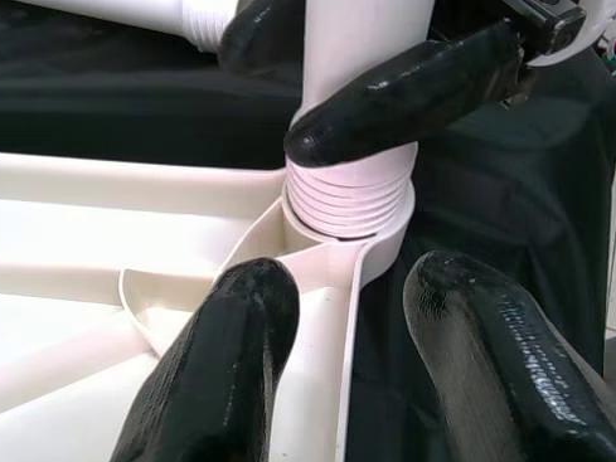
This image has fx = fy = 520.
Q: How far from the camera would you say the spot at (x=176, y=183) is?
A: 22.8 centimetres
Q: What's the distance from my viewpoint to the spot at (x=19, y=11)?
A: 32.2 centimetres
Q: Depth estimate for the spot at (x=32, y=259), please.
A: 20.1 centimetres
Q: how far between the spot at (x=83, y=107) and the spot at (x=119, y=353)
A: 14.4 centimetres
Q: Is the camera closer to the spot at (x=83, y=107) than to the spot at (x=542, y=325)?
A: No
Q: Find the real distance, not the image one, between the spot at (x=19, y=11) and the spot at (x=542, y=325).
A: 36.3 centimetres
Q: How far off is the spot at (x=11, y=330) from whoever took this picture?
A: 19.0 centimetres
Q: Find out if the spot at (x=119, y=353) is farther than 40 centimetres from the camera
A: No
